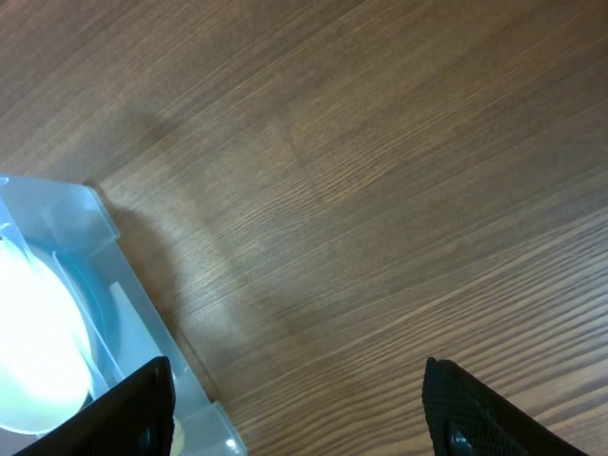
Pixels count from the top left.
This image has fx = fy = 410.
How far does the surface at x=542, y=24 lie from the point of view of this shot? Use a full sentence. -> The camera is separated from the surface at x=542, y=24 by 0.329 m.
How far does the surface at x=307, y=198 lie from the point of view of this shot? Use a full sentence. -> The camera is separated from the surface at x=307, y=198 by 0.390 m.
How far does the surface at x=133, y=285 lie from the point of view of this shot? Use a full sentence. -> The camera is separated from the surface at x=133, y=285 by 0.439 m.
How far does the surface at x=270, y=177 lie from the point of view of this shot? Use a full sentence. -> The camera is separated from the surface at x=270, y=177 by 0.397 m.
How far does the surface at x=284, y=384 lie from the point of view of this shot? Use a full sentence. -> The camera is separated from the surface at x=284, y=384 by 0.412 m.
